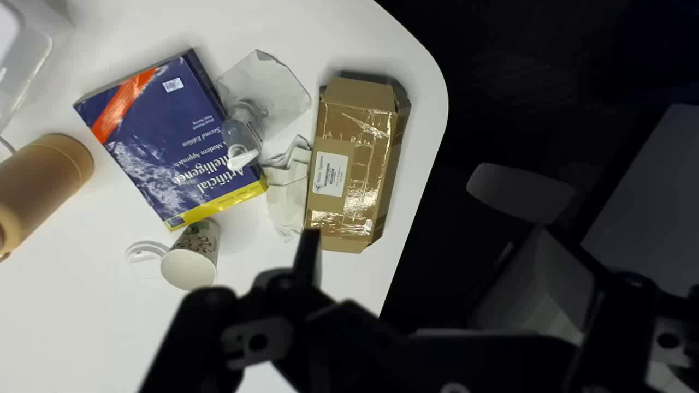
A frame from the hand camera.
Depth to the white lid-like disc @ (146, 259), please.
75.4 cm
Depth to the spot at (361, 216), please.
71.0 cm
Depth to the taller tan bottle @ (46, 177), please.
56.1 cm
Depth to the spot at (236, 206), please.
73.4 cm
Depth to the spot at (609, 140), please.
165.7 cm
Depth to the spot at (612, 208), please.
165.5 cm
